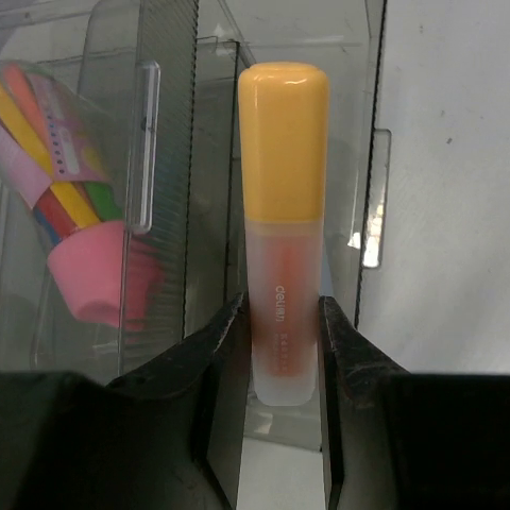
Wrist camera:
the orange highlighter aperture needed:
2.3 cm
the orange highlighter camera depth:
10.3 cm
